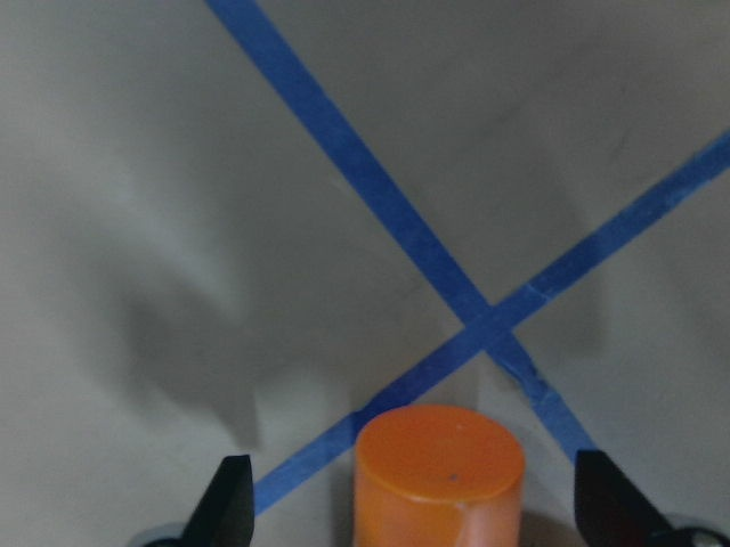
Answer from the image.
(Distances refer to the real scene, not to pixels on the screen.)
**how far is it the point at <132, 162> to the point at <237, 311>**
roughly 4.9 cm

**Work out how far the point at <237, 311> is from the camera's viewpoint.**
roughly 15.2 cm

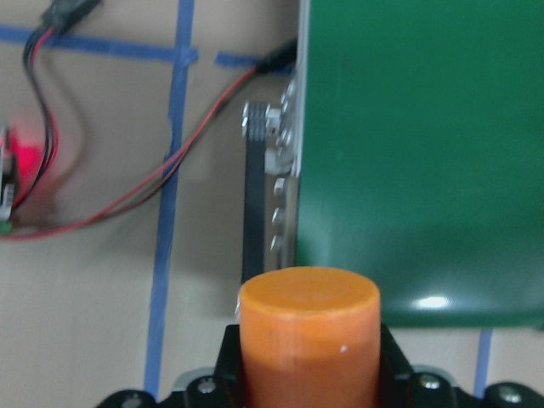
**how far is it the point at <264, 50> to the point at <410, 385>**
roughly 22.4 cm

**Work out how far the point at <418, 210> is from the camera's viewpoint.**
roughly 20.8 cm

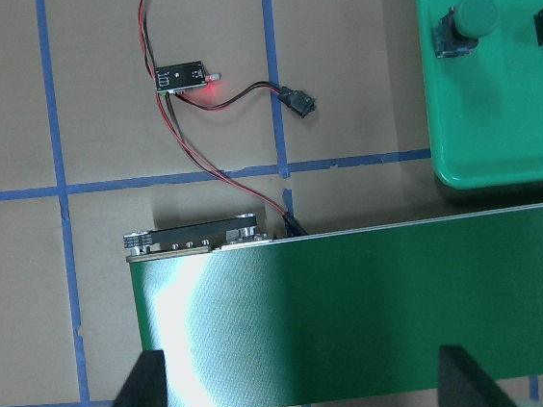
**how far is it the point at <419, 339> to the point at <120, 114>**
roughly 37.2 cm

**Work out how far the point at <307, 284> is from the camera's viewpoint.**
roughly 39.9 cm

